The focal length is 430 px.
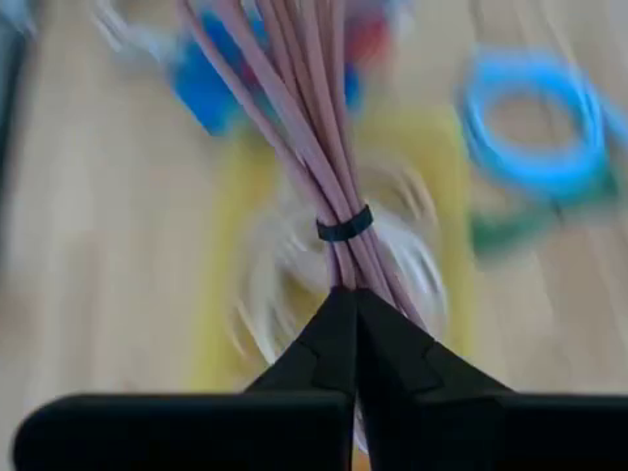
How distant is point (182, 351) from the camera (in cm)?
34.4

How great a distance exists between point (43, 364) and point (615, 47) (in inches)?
24.03

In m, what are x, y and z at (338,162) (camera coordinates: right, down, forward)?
(0.006, -0.018, 0.108)

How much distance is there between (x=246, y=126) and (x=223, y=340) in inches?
7.33

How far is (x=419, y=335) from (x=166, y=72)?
1.438 feet

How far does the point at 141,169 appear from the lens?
0.401 meters

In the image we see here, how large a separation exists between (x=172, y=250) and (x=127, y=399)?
35.3 cm

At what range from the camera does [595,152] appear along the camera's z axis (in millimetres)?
376

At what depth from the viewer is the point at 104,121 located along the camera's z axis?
16.61 inches

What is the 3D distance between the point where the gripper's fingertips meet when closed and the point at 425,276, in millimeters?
195

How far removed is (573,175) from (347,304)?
14.21 inches

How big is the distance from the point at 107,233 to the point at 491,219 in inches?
13.34

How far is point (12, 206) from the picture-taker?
0.395 meters

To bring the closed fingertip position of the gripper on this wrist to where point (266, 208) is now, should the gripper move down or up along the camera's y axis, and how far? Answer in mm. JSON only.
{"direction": "up", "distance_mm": 40}

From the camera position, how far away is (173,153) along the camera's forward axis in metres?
0.405

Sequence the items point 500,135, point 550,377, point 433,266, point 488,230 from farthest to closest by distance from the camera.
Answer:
point 500,135, point 488,230, point 550,377, point 433,266

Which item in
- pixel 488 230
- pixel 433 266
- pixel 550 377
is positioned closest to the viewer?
pixel 433 266

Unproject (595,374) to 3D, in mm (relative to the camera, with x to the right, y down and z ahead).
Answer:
(220, 109, 330)

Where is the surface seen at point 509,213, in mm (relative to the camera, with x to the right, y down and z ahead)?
(172, -19, 374)

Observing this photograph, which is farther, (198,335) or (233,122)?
(233,122)

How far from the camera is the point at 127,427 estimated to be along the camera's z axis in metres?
0.035

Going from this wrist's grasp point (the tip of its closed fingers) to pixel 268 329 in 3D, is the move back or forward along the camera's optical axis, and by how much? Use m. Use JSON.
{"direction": "forward", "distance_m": 0.189}

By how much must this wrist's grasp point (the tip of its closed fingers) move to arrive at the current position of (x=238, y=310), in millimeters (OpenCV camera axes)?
(-66, 37, 206)

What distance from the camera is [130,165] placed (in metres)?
0.403

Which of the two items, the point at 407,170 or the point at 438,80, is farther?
the point at 438,80

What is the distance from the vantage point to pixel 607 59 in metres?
0.426

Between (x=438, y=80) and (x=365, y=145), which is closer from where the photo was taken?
(x=365, y=145)
